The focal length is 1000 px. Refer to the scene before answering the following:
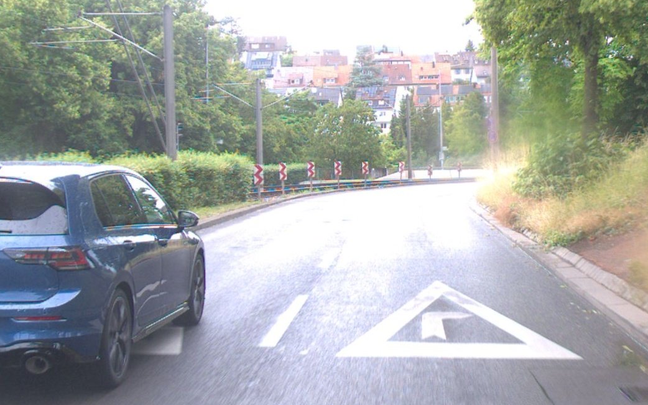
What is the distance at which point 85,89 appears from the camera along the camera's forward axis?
57.8 meters

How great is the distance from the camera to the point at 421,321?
9818mm

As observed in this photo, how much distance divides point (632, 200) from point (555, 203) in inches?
69.4

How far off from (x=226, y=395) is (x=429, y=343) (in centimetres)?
255

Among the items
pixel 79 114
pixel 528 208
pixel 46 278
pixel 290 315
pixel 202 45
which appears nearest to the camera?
pixel 46 278

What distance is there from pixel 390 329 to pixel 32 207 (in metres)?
4.21

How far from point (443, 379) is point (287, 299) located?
4276 millimetres

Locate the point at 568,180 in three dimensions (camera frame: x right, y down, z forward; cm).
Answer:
(497, -42, 2014)

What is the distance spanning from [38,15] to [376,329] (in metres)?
50.5

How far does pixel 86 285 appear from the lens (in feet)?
20.5

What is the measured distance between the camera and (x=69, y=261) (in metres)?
6.06

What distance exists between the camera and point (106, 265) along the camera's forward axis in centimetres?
616

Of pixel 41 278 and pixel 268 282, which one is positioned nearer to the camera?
pixel 41 278

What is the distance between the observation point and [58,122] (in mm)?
56851

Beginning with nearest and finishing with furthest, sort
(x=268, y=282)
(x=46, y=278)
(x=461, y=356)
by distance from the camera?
1. (x=46, y=278)
2. (x=461, y=356)
3. (x=268, y=282)

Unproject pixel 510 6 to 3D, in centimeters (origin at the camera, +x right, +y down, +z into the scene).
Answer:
(375, -377, 1989)

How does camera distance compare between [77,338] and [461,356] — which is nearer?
[77,338]

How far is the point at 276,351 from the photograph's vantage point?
8382mm

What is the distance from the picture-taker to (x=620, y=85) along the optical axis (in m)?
44.9

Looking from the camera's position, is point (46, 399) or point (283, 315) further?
point (283, 315)

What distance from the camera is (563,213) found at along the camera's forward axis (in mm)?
16652

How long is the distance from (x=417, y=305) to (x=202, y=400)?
15.3 ft

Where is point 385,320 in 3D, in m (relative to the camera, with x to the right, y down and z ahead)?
(0.62, 1.12, 10.07)
